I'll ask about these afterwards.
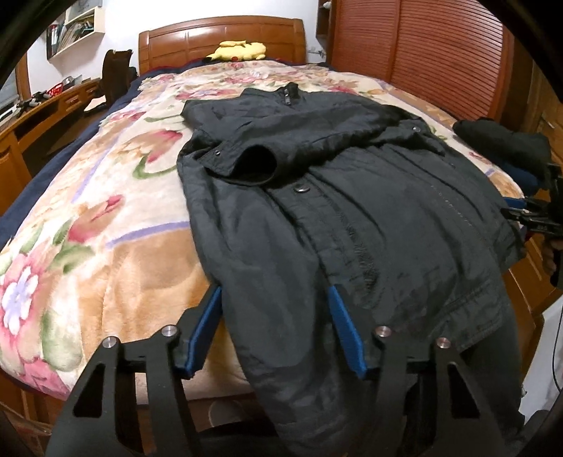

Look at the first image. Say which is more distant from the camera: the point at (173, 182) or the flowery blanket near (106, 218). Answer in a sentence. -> It's the point at (173, 182).
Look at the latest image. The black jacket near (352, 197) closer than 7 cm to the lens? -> no
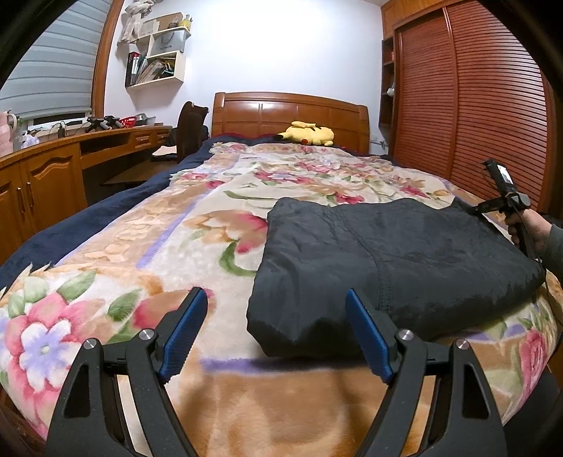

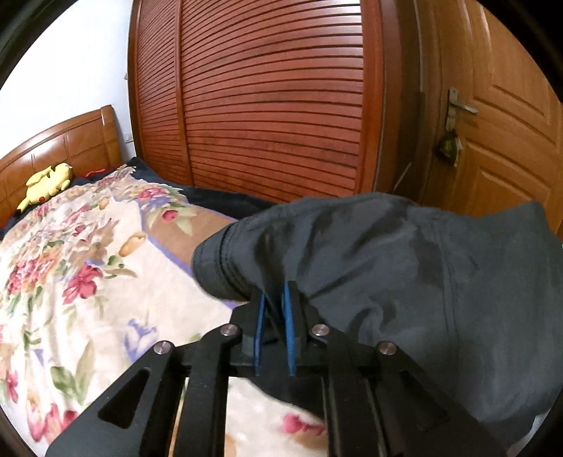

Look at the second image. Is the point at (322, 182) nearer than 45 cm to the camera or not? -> no
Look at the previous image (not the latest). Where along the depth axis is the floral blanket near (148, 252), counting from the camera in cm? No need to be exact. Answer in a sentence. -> The depth is 27 cm.
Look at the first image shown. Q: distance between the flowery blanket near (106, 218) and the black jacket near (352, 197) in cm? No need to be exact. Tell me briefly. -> Approximately 24 cm.
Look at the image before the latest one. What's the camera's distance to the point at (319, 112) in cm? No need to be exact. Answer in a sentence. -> That's 167 cm.
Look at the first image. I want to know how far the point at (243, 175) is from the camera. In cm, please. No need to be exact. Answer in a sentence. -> The point at (243, 175) sits about 21 cm away.
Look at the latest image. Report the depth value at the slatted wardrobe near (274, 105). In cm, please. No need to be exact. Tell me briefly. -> Roughly 42 cm.
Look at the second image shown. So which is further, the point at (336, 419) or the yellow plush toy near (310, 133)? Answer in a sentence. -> The yellow plush toy near (310, 133) is the more distant one.
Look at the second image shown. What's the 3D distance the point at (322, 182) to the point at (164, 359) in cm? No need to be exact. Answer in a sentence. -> That's roughly 70 cm.
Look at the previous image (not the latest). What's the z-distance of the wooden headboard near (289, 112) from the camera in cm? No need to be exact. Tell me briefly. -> Estimated at 165 cm.
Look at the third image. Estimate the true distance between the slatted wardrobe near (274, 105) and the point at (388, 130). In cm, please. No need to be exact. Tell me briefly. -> Just about 25 cm.
